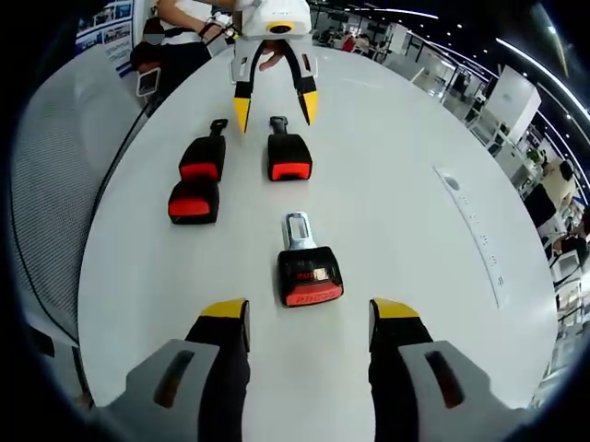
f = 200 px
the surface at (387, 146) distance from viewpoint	0.306 meters.
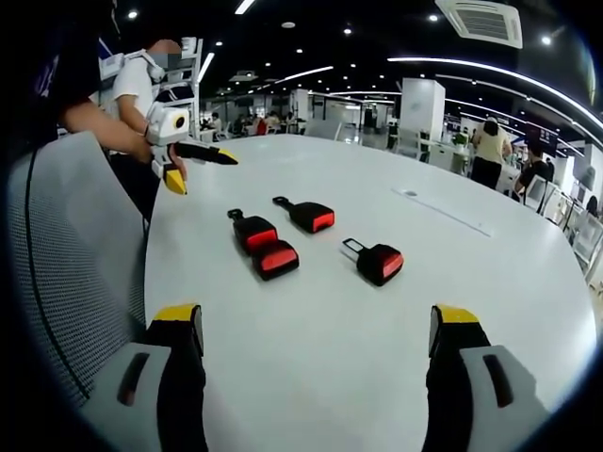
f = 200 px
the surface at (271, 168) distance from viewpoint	0.674 meters.
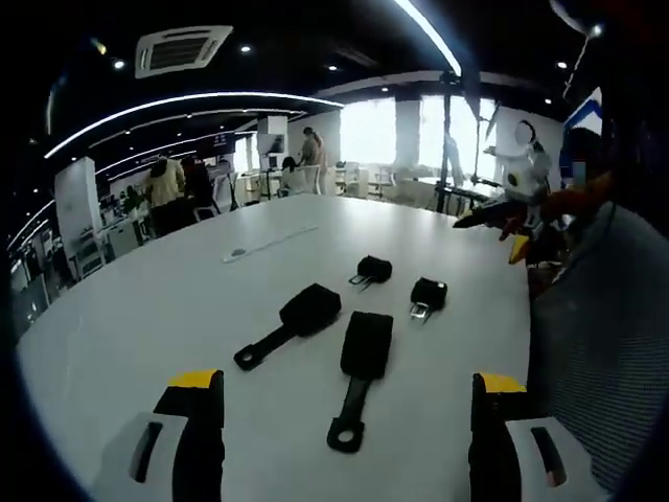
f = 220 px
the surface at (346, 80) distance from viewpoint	2.965 meters.
